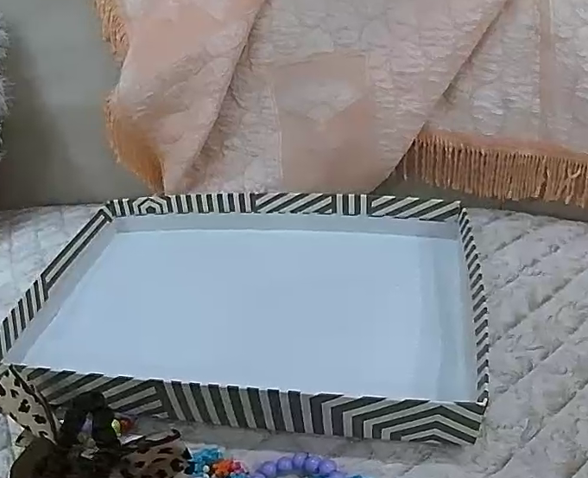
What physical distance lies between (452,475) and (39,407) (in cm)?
23.9

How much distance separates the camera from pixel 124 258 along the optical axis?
18.53 inches

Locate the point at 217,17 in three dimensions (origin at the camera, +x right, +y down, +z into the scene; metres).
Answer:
(-0.071, -0.211, 0.470)

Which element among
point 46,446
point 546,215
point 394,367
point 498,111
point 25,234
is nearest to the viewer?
point 46,446

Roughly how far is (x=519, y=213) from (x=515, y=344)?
192 millimetres

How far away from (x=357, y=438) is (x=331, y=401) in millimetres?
42

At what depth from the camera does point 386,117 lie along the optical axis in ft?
1.50

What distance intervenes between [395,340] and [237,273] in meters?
0.14

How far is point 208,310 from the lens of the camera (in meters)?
0.39

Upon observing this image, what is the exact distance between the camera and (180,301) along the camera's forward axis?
1.334 feet

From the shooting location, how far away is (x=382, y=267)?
42.0 centimetres

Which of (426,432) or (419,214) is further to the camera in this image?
(419,214)

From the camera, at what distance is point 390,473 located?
0.26 meters

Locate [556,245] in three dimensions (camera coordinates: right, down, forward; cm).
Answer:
(23.3, -0.4, 43.9)

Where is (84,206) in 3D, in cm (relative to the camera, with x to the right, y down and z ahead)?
(-26.0, -5.1, 63.6)

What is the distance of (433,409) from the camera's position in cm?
25.5

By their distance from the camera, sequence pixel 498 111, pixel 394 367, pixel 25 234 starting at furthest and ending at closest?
1. pixel 25 234
2. pixel 498 111
3. pixel 394 367

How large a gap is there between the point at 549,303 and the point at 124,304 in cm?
33.1

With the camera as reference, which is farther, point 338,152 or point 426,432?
point 338,152

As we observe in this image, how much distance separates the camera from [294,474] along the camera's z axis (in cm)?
26.8

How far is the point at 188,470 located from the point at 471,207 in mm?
369

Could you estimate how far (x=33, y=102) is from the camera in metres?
0.60
